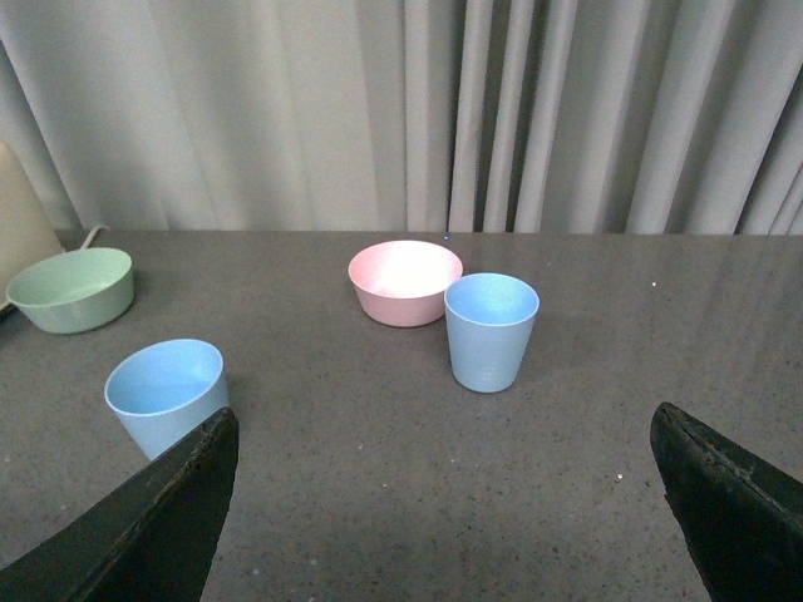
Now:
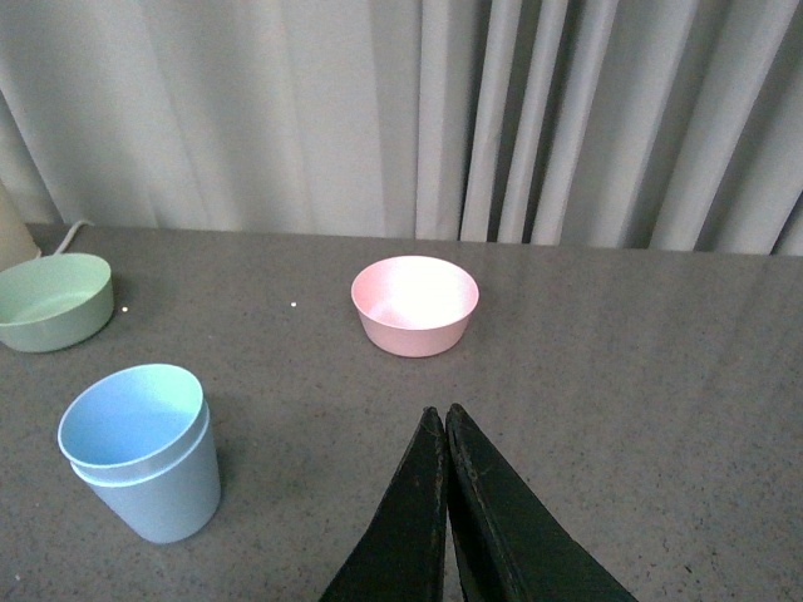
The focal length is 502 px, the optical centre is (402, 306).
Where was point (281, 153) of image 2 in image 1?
[282, 155]
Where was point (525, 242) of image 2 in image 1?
[508, 230]
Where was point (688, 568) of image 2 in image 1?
[647, 483]
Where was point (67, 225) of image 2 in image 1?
[86, 229]
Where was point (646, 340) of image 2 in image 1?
[618, 308]
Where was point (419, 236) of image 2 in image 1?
[411, 228]
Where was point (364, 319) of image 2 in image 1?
[360, 293]
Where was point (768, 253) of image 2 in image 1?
[732, 233]
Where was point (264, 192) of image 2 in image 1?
[267, 192]
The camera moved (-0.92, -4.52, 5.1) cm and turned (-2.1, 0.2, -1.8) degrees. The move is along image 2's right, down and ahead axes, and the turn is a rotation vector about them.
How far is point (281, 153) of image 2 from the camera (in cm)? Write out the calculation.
Match in image 1: (282, 155)
Lens distortion: small
Corrected for the turn = (282, 155) rotated by (2.1, -0.2, 1.8) degrees = (284, 131)
Shift in y = 131 − 153 = -22 px
Pixels from centre = 131 − 306 = -175 px
Depth = (focal length × move down − pixels from centre × move ahead) ÷ shift = (502 × (-4.52) − (-175) × 5.1) ÷ (-22) = (-2269.04 − (-892.5)) ÷ (-22) = -1376.54 ÷ (-22) = 62.6 cm
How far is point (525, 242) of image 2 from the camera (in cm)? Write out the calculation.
Match in image 1: (508, 230)
Lens distortion: small
Corrected for the turn = (508, 230) rotated by (2.1, -0.2, 1.8) degrees = (509, 215)
Shift in y = 215 − 242 = -27 px
Pixels from centre = 215 − 306 = -91 px
Depth = (focal length × move down − pixels from centre × move ahead) ÷ shift = (502 × (-4.52) − (-91) × 5.1) ÷ (-27) = (-2269.04 − (-464.1)) ÷ (-27) = -1804.94 ÷ (-27) = 66.8 cm
